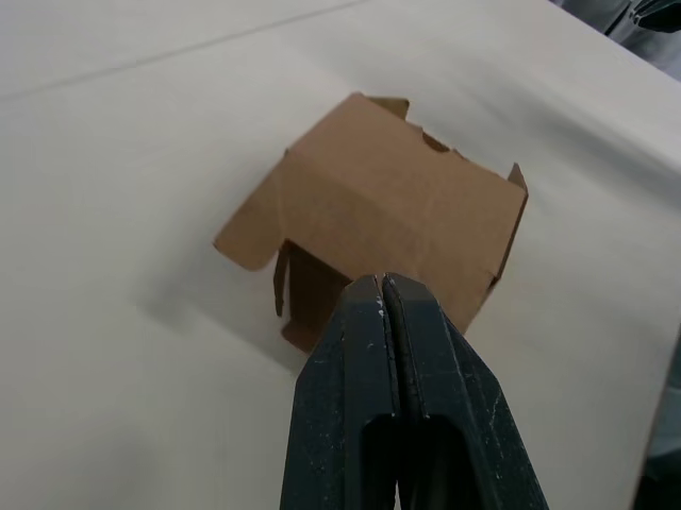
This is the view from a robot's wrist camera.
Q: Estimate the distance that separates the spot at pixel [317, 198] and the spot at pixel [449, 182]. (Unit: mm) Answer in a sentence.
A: The 3D distance between the spot at pixel [317, 198] and the spot at pixel [449, 182] comes to 65 millimeters.
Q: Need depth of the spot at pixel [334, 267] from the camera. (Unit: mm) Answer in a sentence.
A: The z-distance from the camera to the spot at pixel [334, 267] is 144 millimeters.
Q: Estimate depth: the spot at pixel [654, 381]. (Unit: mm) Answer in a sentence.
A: The z-distance from the camera to the spot at pixel [654, 381] is 243 millimeters.
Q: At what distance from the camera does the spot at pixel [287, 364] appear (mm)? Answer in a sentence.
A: The spot at pixel [287, 364] has a depth from the camera of 188 millimeters.
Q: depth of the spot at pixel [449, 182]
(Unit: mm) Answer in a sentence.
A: Seen from the camera, the spot at pixel [449, 182] lies at a depth of 189 millimeters.
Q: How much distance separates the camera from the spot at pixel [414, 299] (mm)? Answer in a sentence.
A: As far as I can tell, the spot at pixel [414, 299] is 74 millimeters from the camera.
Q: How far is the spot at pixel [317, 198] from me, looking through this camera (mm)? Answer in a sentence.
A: From where the picture was taken, the spot at pixel [317, 198] is about 161 millimeters away.
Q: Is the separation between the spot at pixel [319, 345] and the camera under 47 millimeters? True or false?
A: false
